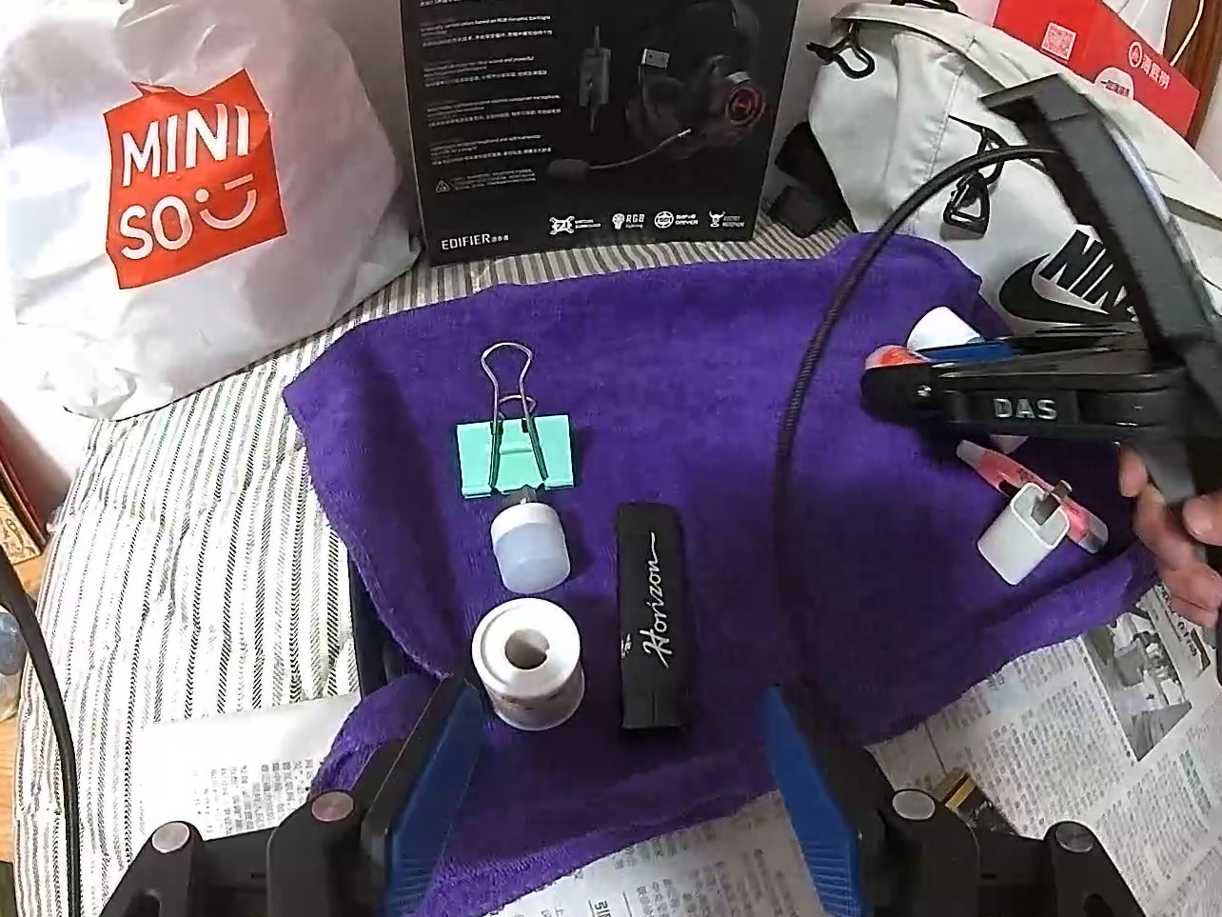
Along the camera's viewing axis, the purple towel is 10.1 inches out.
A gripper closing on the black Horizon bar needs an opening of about 0.8 inches.
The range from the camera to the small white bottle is 7.0 inches.
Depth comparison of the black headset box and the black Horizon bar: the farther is the black headset box.
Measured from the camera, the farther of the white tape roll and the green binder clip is the green binder clip.
